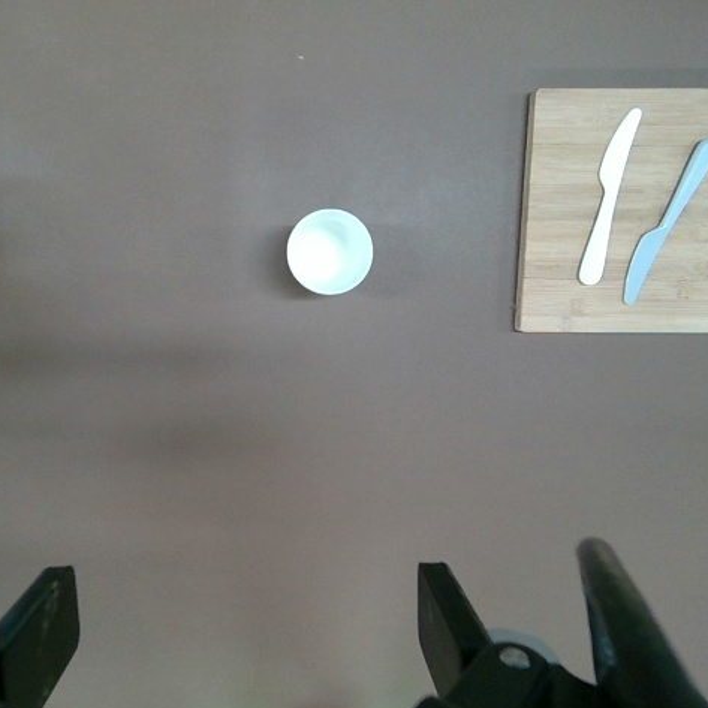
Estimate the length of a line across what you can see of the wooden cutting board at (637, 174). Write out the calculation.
Physical size ≈ 23.7 cm
Endpoints: (637, 90), (637, 331)
Size in the image = 331 - 90 = 241 px
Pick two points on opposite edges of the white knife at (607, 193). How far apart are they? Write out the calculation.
Physical size ≈ 16.8 cm
Endpoints: (586, 283), (627, 113)
Size in the image = √((627 - 586)² + (283 - 113)²) = 175 px
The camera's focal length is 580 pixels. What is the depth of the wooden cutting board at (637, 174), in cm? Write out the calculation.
Distance = focal length · physical size / size in the image = 580 · 23.7 / 241 = 57.0 cm
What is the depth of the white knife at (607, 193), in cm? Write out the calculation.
Distance = focal length · physical size / size in the image = 580 · 16.8 / 175 = 55.7 cm
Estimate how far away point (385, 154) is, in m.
0.583
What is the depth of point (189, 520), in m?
0.644
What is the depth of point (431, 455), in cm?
63.1
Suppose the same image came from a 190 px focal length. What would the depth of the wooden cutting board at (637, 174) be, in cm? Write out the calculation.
Distance = focal length · physical size / size in the image = 190 · 23.7 / 241 = 18.7 cm
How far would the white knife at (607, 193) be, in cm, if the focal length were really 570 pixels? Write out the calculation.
Distance = focal length · physical size / size in the image = 570 · 16.8 / 175 = 54.7 cm
